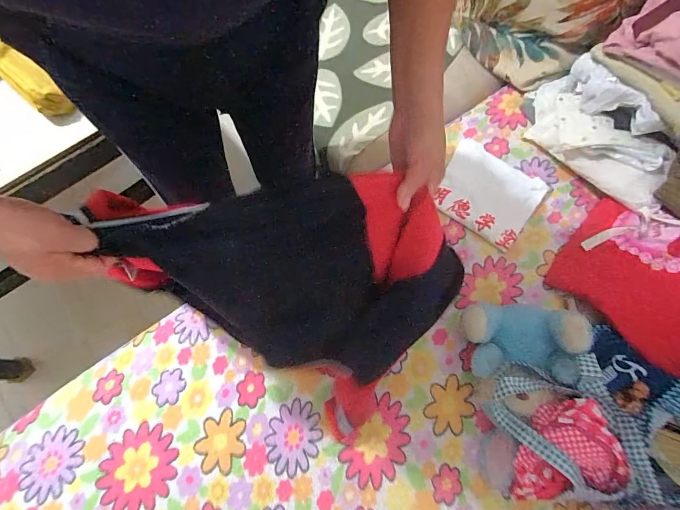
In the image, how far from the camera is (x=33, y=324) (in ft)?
3.907

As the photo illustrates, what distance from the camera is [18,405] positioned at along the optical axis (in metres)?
1.043

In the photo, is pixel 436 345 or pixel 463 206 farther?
pixel 463 206

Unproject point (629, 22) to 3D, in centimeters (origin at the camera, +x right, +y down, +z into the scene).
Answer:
(56.5, -45.0, 70.9)

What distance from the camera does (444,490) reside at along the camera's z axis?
1.890 ft

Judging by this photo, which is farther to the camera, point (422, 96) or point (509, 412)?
point (509, 412)

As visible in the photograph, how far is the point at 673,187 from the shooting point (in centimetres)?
72.3

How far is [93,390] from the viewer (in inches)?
26.06

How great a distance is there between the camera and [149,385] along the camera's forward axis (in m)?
0.649

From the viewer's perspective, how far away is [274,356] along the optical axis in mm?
624

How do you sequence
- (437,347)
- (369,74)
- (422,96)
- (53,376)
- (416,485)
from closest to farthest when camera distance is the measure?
(422,96), (416,485), (437,347), (369,74), (53,376)

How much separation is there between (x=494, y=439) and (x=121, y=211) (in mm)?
661

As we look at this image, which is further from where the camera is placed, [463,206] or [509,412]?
[463,206]

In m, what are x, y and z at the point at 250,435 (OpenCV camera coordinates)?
(-0.158, 0.322, 0.613)

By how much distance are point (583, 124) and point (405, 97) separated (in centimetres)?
59.1

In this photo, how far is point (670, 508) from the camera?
50.7 centimetres

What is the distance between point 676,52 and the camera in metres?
0.639

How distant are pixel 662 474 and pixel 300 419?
0.572 meters

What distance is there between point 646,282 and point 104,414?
41.91 inches

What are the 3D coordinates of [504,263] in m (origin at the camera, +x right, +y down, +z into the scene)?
(0.345, 0.020, 0.732)

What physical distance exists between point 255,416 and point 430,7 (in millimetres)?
636

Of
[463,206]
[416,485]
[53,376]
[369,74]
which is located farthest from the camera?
[53,376]

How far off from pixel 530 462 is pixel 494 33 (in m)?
0.930
